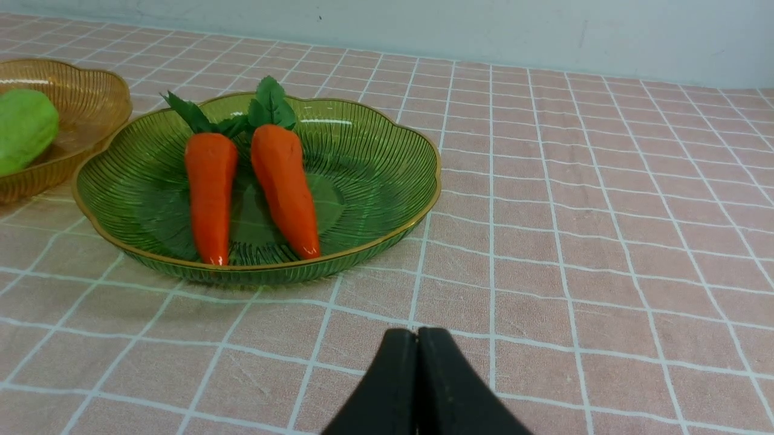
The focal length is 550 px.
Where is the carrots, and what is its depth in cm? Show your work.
Position in the image: (285, 183)
Opposite edges: (255, 174), (302, 165)
Size in pixels = sqrt((302 - 255)**2 + (174 - 165)**2) = 48 px
True size ~ 3.6 cm
Depth = focal length * true size / size in pixels = 550 * 3.6 / 48 = 41.2 cm
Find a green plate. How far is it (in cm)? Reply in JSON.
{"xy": [375, 157], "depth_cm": 46.0}
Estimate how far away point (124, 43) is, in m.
0.703
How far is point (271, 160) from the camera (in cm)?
40.8
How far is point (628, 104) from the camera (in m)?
0.627
